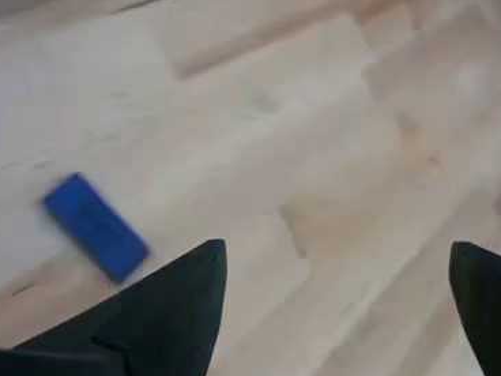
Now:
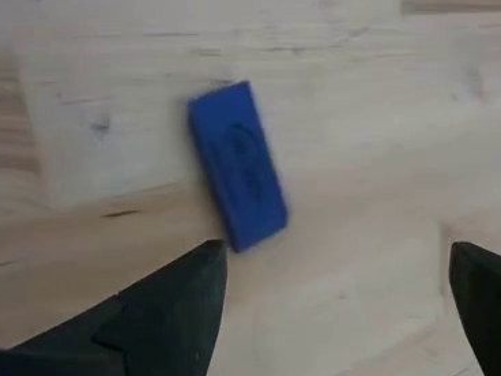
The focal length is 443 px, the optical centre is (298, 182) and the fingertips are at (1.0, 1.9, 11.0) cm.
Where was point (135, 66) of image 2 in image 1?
out of view
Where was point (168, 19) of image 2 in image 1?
[6, 155]
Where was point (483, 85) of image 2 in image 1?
[271, 100]
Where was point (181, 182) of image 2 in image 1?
[59, 252]
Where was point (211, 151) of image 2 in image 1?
[72, 224]
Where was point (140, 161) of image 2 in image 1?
[24, 249]
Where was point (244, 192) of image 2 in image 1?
[107, 242]
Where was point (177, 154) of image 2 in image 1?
[49, 235]
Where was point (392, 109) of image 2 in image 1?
[201, 145]
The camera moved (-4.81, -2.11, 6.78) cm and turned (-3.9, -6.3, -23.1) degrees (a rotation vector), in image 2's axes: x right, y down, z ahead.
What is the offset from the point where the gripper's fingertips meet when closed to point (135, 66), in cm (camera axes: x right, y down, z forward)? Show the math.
Match in image 1: out of view, so can't triangulate
Estimated depth ≈ 11.9 cm
Right of the camera = (x − centre x) × depth ÷ focal length = (135 − 298) × 11.9 ÷ 443 = -4.4 cm
Down from the camera = (y − centre y) × depth ÷ focal length = (66 − 182) × 11.9 ÷ 443 = -3.1 cm
Offset = (right, down, depth) − fingertips = (-4.4, -3.1, 11.9) − (1.0, 1.9, 11.0) = (-5.4, -5.0, 0.9) cm
Between the fingers? no
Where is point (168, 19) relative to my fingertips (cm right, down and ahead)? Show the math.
Match in image 1: (6, 155)
Lens distortion: small
With the camera's turn undone = (6, 155) rotated by (3.9, 6.3, 23.1) degrees = (104, 30)
Parallax in x = 104 − 168 = -64 px
Pixels from centre = 104 − 298 = -194 px
Depth = (focal length × move right − pixels from centre × move ahead) ÷ parallax = (443 × (-4.81) − (-194) × 6.78) ÷ (-64) = (-2130.83 − (-1315.32)) ÷ (-64) = -815.51 ÷ (-64) = 12.7 cm
Right of the camera = (x − centre x) × depth ÷ focal length = (168 − 298) × 12.7 ÷ 443 = -3.7 cm
Down from the camera = (y − centre y) × depth ÷ focal length = (19 − 182) × 12.7 ÷ 443 = -4.7 cm
Offset = (right, down, depth) − fingertips = (-3.7, -4.7, 12.7) − (1.0, 1.9, 11.0) = (-4.7, -6.6, 1.7) cm
Between the fingers? no
